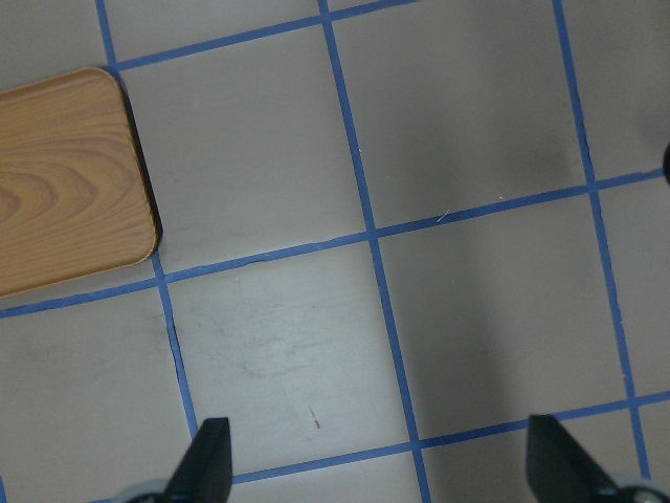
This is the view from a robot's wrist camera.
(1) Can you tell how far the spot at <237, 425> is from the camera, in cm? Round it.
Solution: Close to 55 centimeters.
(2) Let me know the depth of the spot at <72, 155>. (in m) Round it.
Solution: Somewhere near 0.54 meters.
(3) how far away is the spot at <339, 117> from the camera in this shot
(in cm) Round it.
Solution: It's 53 centimeters away.
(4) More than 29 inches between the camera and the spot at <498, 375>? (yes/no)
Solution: no
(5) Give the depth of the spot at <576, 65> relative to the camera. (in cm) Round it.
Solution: Around 52 centimeters.
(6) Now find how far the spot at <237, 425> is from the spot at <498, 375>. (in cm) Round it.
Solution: roughly 30 centimeters
